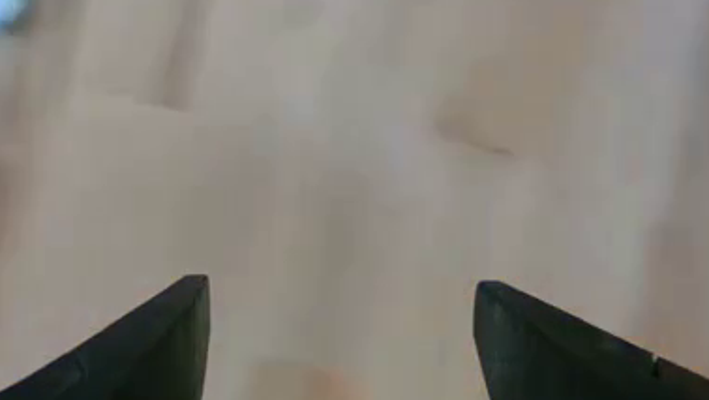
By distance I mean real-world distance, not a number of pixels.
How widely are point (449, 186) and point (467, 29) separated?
0.186 feet

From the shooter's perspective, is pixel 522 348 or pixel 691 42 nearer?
pixel 522 348

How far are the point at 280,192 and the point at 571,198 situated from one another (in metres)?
0.11

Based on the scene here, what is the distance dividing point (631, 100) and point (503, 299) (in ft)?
0.53

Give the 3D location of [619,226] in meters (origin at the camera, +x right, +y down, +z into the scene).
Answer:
(0.096, 0.010, 0.233)

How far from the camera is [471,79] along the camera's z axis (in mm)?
223

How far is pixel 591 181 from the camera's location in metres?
0.23

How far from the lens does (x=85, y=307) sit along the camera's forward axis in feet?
0.68

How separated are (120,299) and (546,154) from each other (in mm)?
161

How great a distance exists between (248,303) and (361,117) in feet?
0.25

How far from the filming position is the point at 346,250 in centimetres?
21.9

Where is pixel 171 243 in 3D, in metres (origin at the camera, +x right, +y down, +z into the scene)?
(-0.065, 0.015, 0.210)

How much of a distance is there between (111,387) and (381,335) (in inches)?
6.46

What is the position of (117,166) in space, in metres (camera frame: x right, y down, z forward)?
(-0.084, -0.012, 0.207)

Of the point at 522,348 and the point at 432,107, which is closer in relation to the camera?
the point at 522,348

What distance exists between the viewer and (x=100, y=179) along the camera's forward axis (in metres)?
0.21

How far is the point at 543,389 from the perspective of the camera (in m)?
0.09

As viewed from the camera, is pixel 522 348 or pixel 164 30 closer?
pixel 522 348

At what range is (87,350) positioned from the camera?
0.239ft

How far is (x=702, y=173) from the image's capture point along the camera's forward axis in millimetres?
236

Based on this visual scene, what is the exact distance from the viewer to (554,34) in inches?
8.94
